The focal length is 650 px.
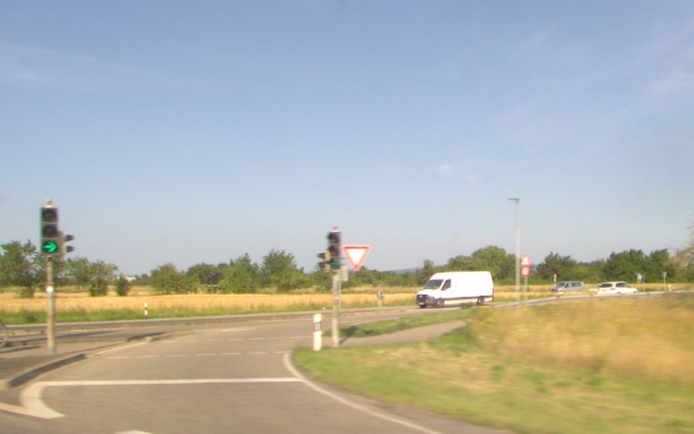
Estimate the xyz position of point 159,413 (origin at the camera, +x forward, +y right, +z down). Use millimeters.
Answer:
(8958, -2559, 2595)

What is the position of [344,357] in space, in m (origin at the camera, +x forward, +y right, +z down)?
(16.44, -0.04, 3.45)

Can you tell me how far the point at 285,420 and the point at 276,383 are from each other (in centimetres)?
372

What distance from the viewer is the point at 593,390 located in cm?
1126

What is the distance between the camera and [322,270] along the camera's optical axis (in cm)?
2008

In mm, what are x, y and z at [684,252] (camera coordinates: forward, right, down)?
(32420, 17527, 1729)

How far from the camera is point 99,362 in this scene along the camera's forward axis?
1590 cm

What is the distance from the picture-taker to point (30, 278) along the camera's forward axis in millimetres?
79222

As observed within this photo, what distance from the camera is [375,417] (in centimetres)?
853

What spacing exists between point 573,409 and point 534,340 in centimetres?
760

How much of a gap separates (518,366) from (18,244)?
7660 cm

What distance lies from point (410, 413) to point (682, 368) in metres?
6.18

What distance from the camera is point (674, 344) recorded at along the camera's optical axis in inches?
597

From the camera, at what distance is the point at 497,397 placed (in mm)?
10496

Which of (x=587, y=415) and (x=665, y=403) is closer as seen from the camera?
(x=587, y=415)

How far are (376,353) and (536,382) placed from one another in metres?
6.09

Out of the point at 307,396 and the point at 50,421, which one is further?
the point at 307,396

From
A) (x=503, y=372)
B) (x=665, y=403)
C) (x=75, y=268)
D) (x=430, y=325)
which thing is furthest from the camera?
(x=75, y=268)

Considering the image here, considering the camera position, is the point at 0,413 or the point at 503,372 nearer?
the point at 0,413

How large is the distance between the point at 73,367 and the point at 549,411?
35.0 ft

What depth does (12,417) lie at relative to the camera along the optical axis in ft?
28.1

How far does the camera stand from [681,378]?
11.4m

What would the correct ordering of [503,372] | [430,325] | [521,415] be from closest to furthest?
1. [521,415]
2. [503,372]
3. [430,325]
